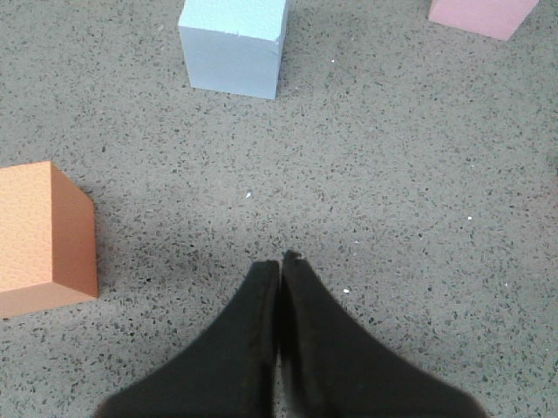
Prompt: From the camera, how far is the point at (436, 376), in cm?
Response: In camera coordinates, the point at (436, 376) has a depth of 23.8cm.

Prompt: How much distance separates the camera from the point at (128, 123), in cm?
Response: The estimated depth of the point at (128, 123) from the camera is 28.8cm.

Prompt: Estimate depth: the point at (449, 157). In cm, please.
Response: The point at (449, 157) lies at roughly 29.1cm from the camera.

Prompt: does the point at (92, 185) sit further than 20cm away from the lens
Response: Yes

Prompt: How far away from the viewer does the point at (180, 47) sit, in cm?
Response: Relative to the camera, the point at (180, 47) sits at a depth of 31.4cm.

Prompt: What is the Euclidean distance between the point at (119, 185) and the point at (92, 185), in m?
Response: As the crow flies, the point at (119, 185) to the point at (92, 185) is 0.016m.

